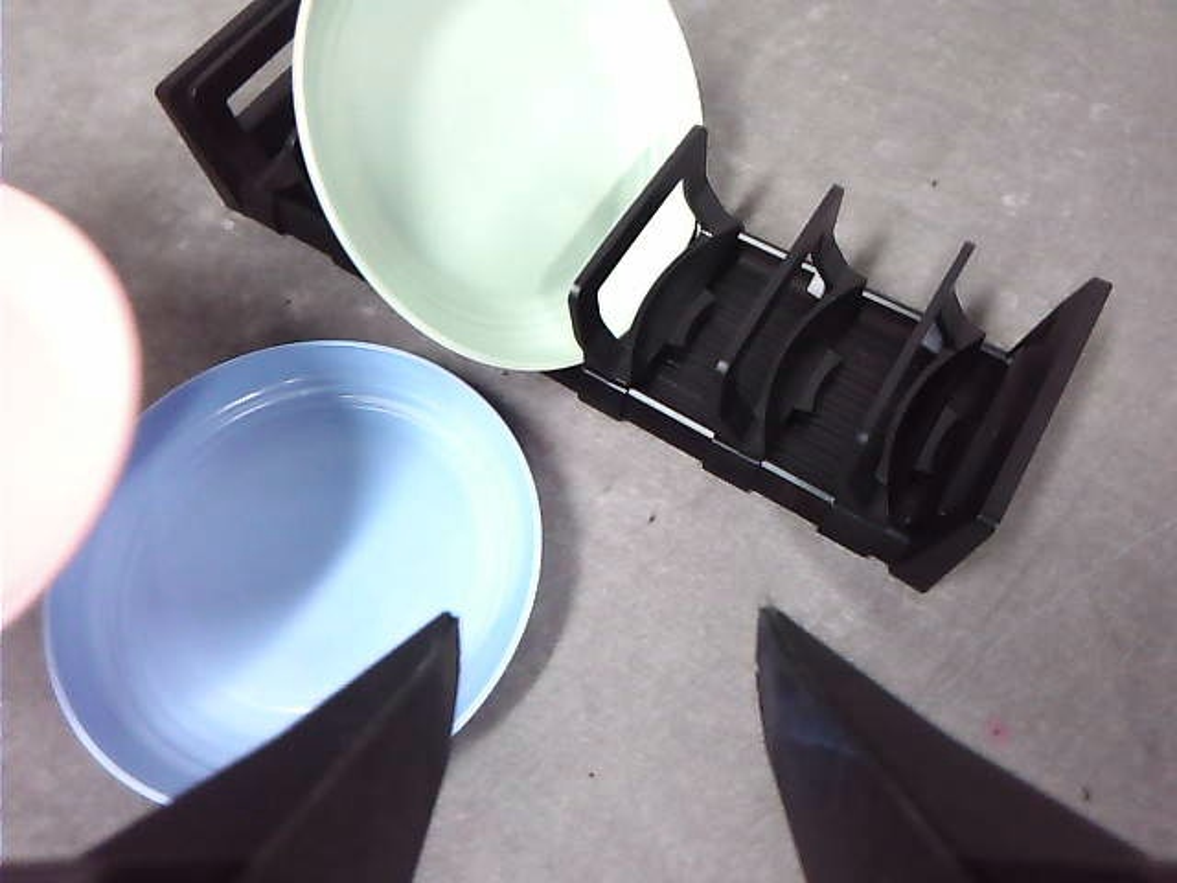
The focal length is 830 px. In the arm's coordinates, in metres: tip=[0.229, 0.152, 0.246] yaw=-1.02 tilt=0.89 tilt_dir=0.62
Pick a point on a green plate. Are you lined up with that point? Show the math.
Green plate: at (479, 164)
Spot straight below the gripper: (649, 806)
Offset right in the image: about -0.067 m
Offset up in the image: about 0.245 m
Image right, in the arm's axes = (cos(yaw), sin(yaw)) = (cos(-1.02), sin(-1.02)) = (0.523, -0.852)
Image up, in the arm's axes = (-sin(yaw), cos(yaw)) = (0.852, 0.523)
Move = offset right * image right + offset up * image up = -0.067 * (0.523, -0.852) + 0.245 * (0.852, 0.523) = (0.174, 0.185) m
Target = tip + move = (0.229, 0.152) + (0.174, 0.185) = (0.403, 0.337) m
Length of the move = sqrt(0.174^2 + 0.185^2) = 0.254 m
Lined up (within 0.02 m)? 0.254 >= 0.02, so no
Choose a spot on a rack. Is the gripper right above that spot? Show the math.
Rack: at (848, 405)
Spot straight below the gripper: (649, 806)
Offset right in the image: about 0.095 m
Offset up in the image: about 0.168 m
Image right, in the arm's axes = (cos(yaw), sin(yaw)) = (cos(-1.02), sin(-1.02)) = (0.523, -0.852)
Image up, in the arm's axes = (-sin(yaw), cos(yaw)) = (0.852, 0.523)
Move = offset right * image right + offset up * image up = 0.095 * (0.523, -0.852) + 0.168 * (0.852, 0.523) = (0.193, 0.007) m
Target = tip + move = (0.229, 0.152) + (0.193, 0.007) = (0.422, 0.159) m
Length of the move = sqrt(0.193^2 + 0.007^2) = 0.193 m
Lined up (within 0.02 m)? 0.193 >= 0.02, so no
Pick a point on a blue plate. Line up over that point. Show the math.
Blue plate: at (278, 554)
Spot straight below the gripper: (649, 806)
Offset right in the image: about -0.158 m
Offset up in the image: about 0.098 m
Image right, in the arm's axes = (cos(yaw), sin(yaw)) = (cos(-1.02), sin(-1.02)) = (0.523, -0.852)
Image up, in the arm's axes = (-sin(yaw), cos(yaw)) = (0.852, 0.523)
Move = offset right * image right + offset up * image up = -0.158 * (0.523, -0.852) + 0.098 * (0.852, 0.523) = (0.001, 0.186) m
Target = tip + move = (0.229, 0.152) + (0.001, 0.186) = (0.230, 0.338) m
Length of the move = sqrt(0.001^2 + 0.186^2) = 0.186 m
Lined up to begin with (within 0.02 m)? 0.186 >= 0.02, so no
